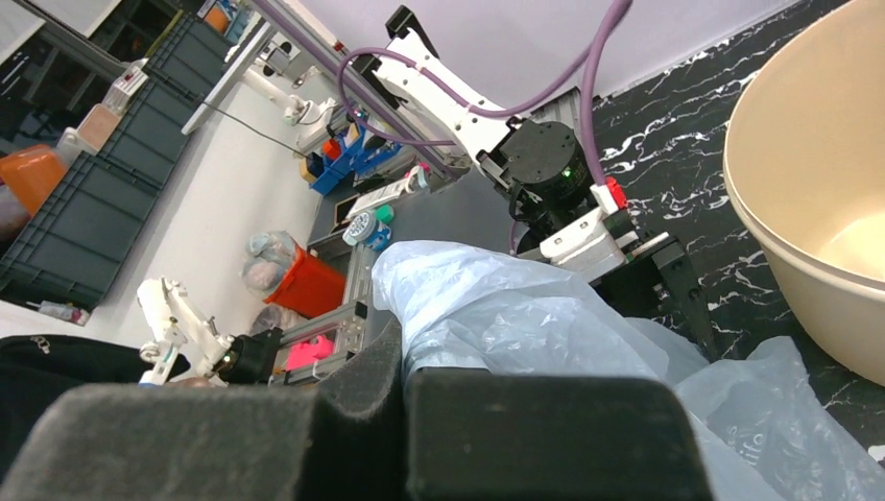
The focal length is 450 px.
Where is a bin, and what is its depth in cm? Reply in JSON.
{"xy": [308, 292], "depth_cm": 222.4}
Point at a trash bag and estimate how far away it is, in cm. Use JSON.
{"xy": [496, 312], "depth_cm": 12.8}
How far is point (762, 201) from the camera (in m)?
0.352
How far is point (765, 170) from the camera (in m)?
0.346
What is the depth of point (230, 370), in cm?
97.7
